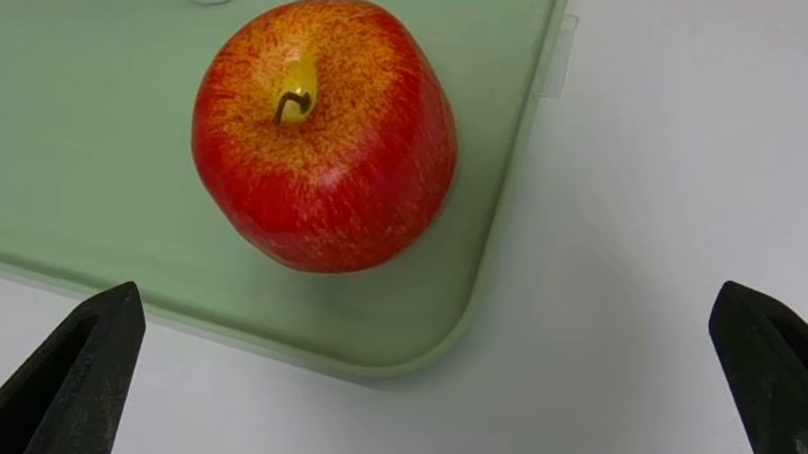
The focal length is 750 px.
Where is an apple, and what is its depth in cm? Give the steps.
Pixel: (321, 120)
Opposite edges: (247, 24), (403, 247)
Apparent size = √((403 - 247)² + (247 - 24)²) = 272 px
Real size ≈ 7.9 cm
Distance from the camera = focal length · real size / apparent size = 750 · 7.9 / 272 = 21.8 cm
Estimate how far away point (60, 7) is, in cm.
33.2
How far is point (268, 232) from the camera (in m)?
0.211
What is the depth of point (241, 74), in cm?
21.1
